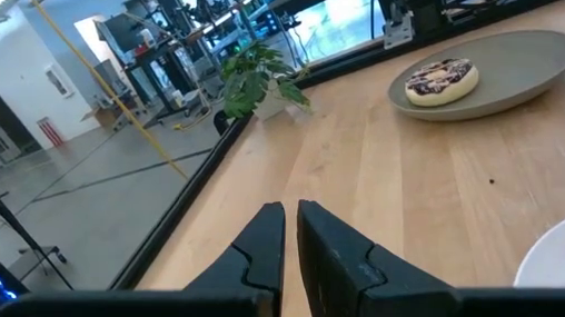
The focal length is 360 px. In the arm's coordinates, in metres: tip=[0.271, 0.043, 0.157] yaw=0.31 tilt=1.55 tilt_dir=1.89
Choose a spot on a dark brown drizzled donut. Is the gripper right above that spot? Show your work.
Dark brown drizzled donut: at (442, 80)
Going straight down, the gripper lands: below the picture
Error right in the picture ≈ 0.185 m
Error up in the picture ≈ 0.334 m
Picture right, in the arm's axes = (cos(yaw), sin(yaw)) = (cos(0.31), sin(0.31)) = (0.952, 0.305)
Picture up, in the arm's axes = (-sin(yaw), cos(yaw)) = (-0.305, 0.952)
Move = error right · picture right + error up · picture up = 0.185 · (0.952, 0.305) + 0.334 · (-0.305, 0.952) = (0.074, 0.374) m
Target = tip + move = (0.271, 0.043) + (0.074, 0.374) = (0.345, 0.417) m
Length of the move = √(0.074² + 0.374²) = 0.381 m
Lined up (within 0.02 m)? 0.381 ≥ 0.02, so no
